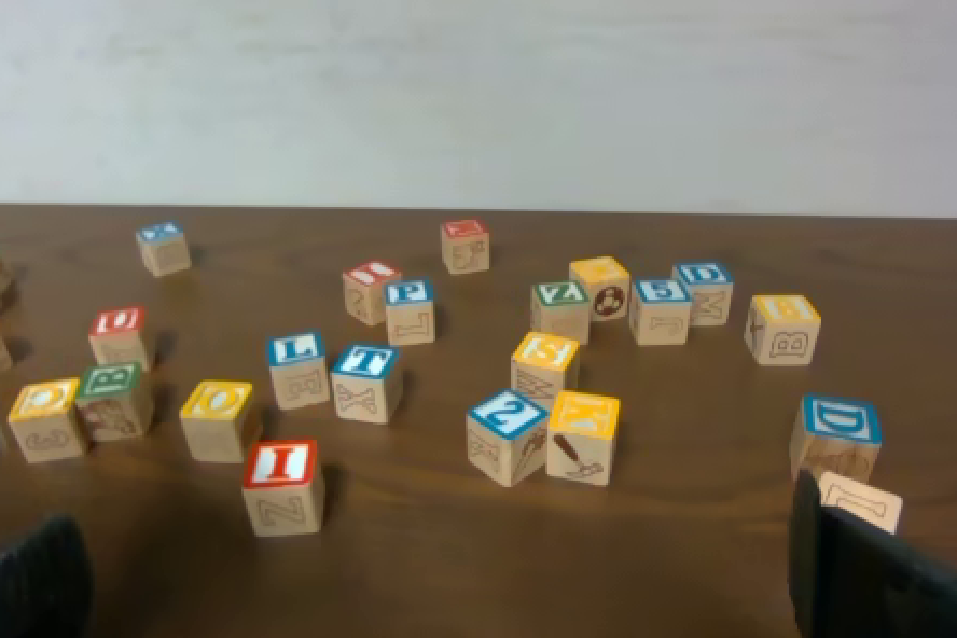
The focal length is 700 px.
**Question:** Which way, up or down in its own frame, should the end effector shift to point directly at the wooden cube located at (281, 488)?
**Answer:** The gripper should go down.

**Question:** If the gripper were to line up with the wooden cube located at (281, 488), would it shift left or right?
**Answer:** Easy: left.

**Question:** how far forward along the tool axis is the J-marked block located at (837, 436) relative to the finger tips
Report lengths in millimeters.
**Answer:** About 196 millimeters along the axis.

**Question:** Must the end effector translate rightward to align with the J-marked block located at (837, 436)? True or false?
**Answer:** True

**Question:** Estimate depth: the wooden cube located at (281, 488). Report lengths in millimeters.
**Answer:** That's 299 millimeters.

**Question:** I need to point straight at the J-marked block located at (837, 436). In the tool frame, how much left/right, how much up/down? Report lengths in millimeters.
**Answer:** Shift 182 millimeters right and 106 millimeters down.

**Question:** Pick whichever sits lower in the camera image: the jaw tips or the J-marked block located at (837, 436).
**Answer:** In the camera image, the jaw tips appear lower than the J-marked block located at (837, 436).

